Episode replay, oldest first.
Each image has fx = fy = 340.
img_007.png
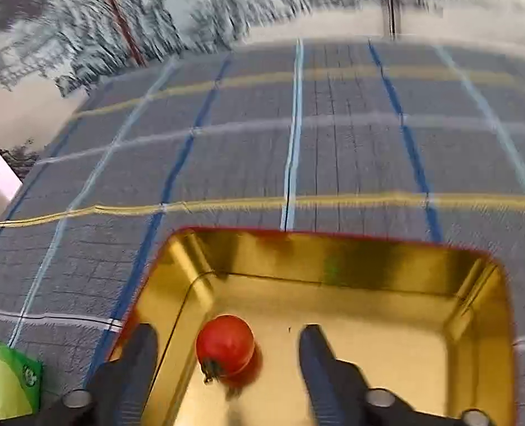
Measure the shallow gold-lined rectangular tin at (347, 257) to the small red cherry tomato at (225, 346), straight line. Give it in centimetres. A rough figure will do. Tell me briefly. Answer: Roughly 8 cm.
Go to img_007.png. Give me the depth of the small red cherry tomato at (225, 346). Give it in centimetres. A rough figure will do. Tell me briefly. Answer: Somewhere near 16 cm.
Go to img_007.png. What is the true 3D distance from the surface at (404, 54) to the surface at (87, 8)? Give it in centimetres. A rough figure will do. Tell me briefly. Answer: Roughly 55 cm.
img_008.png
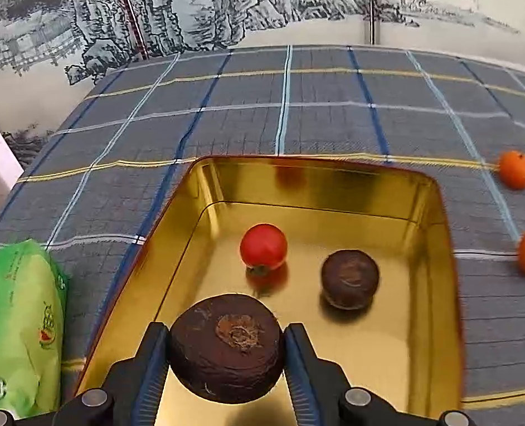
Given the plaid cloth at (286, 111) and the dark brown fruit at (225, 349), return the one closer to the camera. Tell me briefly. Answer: The dark brown fruit.
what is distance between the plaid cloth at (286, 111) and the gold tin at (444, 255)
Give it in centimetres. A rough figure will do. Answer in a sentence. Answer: It's about 26 cm.
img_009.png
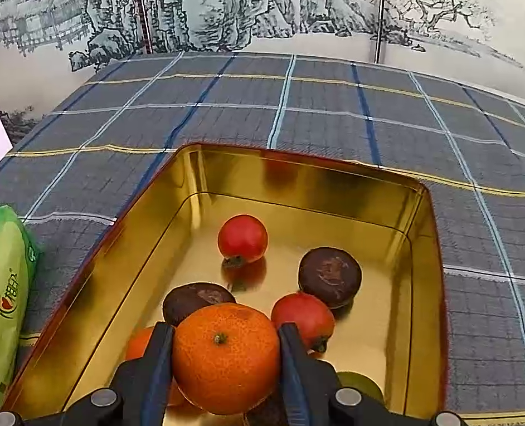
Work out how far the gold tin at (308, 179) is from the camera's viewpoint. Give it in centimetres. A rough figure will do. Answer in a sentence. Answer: The depth is 24 cm.
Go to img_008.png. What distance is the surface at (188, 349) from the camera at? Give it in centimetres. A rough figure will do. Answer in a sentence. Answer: I'd say 10 cm.
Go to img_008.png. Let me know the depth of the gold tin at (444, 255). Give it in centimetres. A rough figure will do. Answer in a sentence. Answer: I'd say 18 cm.
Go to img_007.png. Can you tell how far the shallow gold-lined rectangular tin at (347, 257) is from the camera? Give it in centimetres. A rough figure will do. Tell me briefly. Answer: 17 cm from the camera.
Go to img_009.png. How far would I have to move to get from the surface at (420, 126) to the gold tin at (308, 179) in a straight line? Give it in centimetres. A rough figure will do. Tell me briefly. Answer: About 23 cm.
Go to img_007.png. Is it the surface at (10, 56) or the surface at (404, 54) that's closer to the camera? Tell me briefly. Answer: The surface at (404, 54), by the look of it.
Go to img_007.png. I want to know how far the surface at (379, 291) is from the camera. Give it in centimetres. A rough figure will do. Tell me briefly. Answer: Depth: 19 cm.
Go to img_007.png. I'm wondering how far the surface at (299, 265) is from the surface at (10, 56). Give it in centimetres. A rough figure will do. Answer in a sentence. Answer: I get 75 cm.
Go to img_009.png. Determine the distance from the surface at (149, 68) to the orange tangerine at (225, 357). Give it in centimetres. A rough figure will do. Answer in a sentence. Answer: They're about 57 cm apart.
